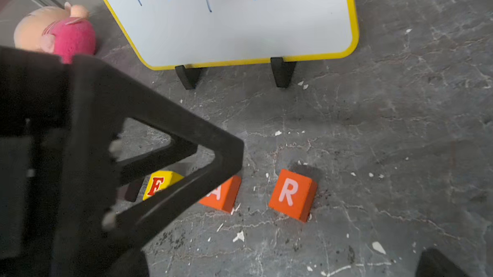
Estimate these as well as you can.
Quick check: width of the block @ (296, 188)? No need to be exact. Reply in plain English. Around 0.03 metres across.
